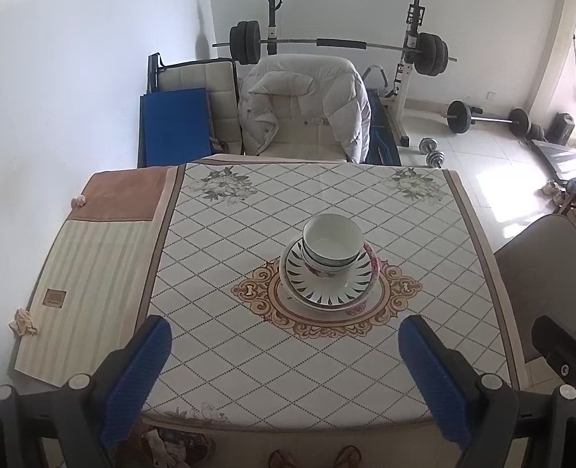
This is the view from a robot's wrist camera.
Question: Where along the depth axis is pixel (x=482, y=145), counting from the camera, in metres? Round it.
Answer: Close to 2.18 metres.

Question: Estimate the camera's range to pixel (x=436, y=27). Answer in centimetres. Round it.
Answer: Depth: 184 centimetres.

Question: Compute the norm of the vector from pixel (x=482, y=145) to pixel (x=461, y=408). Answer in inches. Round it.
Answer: Looks like 110 inches.

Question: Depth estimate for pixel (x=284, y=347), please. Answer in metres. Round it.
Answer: Pixel (x=284, y=347) sits about 0.56 metres away.

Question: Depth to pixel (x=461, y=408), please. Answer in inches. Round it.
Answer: I'd say 3 inches.

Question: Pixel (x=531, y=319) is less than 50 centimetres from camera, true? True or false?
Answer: False

